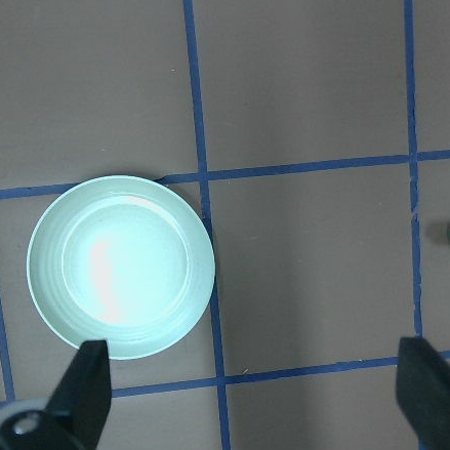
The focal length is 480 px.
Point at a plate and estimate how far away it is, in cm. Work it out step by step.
Pixel: (120, 263)
Edges: (31, 239), (210, 293)
Span in the image = sqrt((210 - 31)^2 + (293 - 239)^2) = 187 px
Real span ≈ 19.5 cm
Depth = focal length * real span / span in the image = 480 * 19.5 / 187 = 50.1 cm
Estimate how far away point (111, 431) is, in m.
0.552
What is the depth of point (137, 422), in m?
0.553
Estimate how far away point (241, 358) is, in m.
0.553
